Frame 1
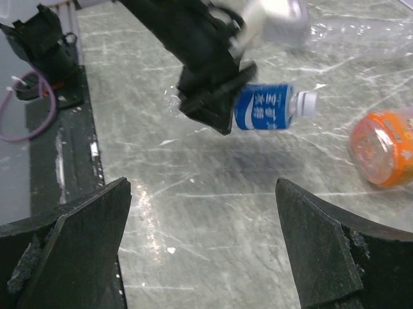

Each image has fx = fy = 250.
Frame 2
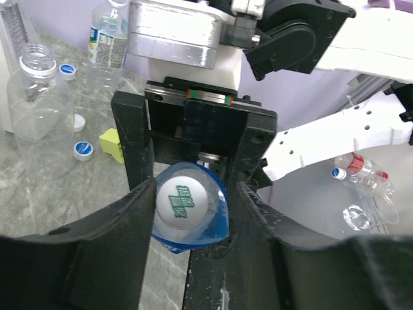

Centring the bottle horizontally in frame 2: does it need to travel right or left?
Right
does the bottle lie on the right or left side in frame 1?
Right
